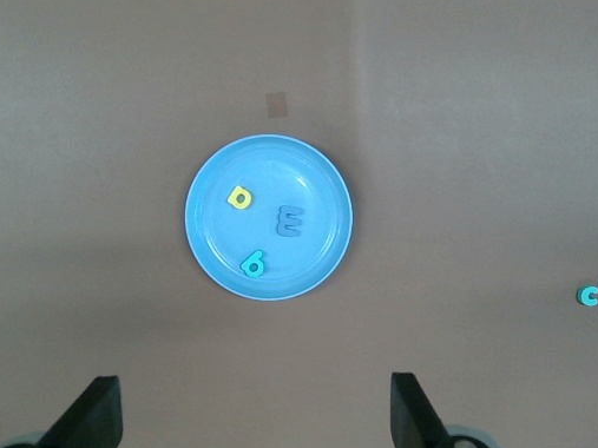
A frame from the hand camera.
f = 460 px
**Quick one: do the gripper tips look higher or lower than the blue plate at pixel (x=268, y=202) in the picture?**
lower

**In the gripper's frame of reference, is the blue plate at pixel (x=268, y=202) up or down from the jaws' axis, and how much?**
up 37 mm

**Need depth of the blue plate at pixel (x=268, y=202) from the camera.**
~558 mm

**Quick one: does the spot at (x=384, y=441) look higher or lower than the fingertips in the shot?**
lower

